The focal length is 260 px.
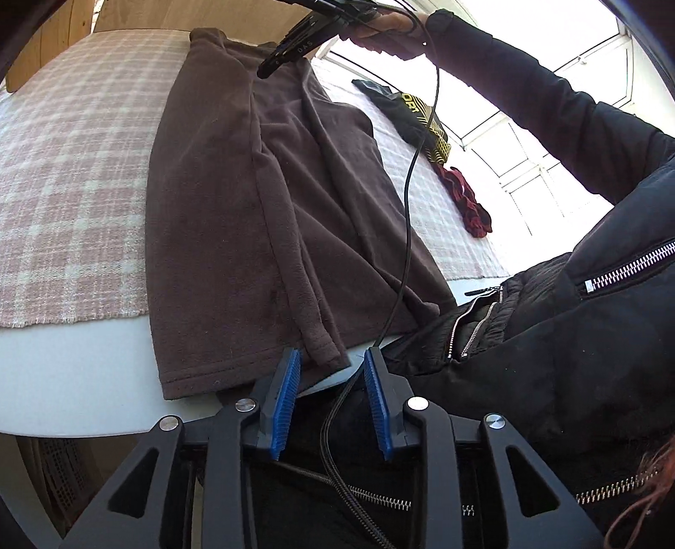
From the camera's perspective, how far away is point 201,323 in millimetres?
143

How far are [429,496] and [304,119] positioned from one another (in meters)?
0.351

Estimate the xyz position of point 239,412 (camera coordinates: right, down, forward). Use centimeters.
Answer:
(-2.9, 4.1, 6.7)

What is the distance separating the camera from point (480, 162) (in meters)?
1.047

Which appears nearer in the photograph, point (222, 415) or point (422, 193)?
point (222, 415)

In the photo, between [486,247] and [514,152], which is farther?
[514,152]

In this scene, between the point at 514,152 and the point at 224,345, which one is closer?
the point at 224,345

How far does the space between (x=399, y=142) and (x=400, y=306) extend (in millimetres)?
382

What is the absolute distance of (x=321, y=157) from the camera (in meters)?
0.268

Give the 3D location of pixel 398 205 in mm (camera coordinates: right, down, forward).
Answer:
(76, -86, 312)

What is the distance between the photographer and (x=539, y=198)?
113.4 centimetres

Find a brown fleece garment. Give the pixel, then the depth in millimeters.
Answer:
[235, 189], 187 millimeters

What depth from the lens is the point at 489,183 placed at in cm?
93.4

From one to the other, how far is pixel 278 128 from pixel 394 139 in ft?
0.990

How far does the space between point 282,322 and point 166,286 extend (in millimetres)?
81

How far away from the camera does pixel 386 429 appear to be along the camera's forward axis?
0.066 m

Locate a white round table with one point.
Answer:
(82, 379)

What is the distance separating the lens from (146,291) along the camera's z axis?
0.131 metres

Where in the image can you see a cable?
[407, 210]

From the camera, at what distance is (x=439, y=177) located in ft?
1.702

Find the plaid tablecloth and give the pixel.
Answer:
(61, 168)
